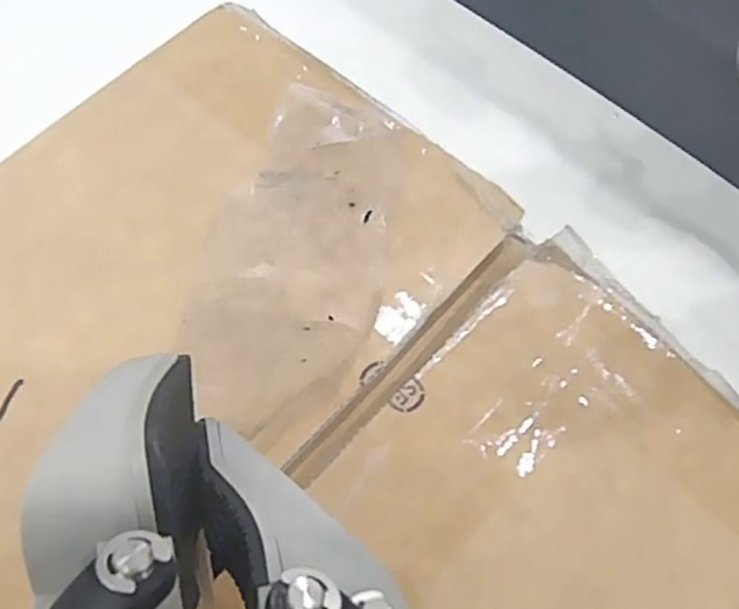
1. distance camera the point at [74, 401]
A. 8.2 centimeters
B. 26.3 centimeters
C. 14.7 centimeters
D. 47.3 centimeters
C.
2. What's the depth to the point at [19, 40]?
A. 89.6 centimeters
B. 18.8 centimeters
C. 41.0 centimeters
C.
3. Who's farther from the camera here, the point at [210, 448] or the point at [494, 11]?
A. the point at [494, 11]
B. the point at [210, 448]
A.
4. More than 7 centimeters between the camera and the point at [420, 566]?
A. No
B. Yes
B.
